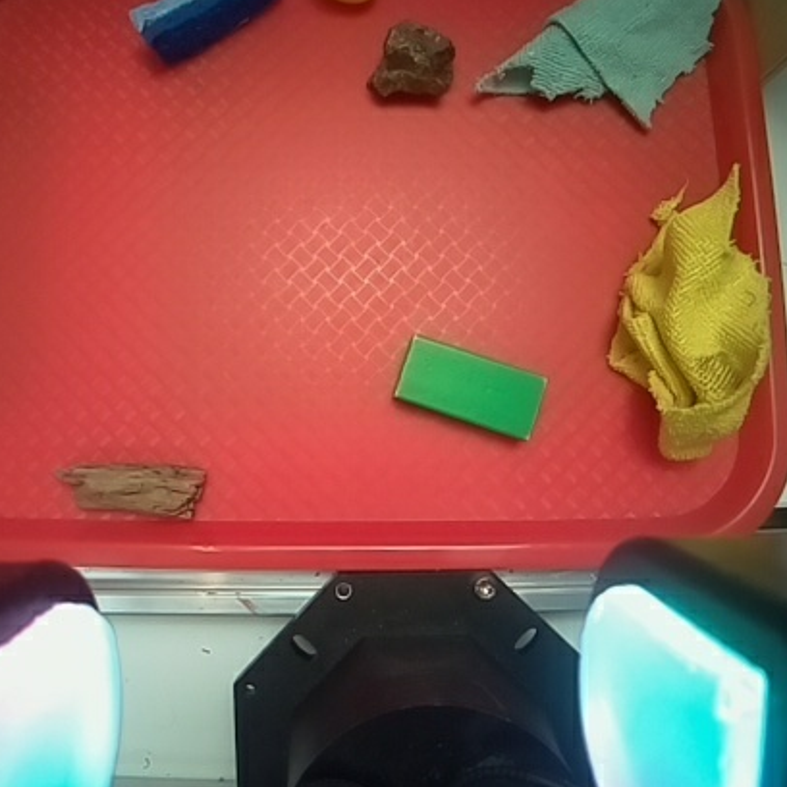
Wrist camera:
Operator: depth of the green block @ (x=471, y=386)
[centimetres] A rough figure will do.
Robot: Looks like 28 cm.
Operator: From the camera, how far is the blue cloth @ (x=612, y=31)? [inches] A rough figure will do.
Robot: Looks like 11 in.
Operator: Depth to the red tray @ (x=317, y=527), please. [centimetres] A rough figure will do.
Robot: Approximately 29 cm.
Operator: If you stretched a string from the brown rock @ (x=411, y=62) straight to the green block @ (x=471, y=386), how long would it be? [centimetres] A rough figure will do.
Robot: About 15 cm.
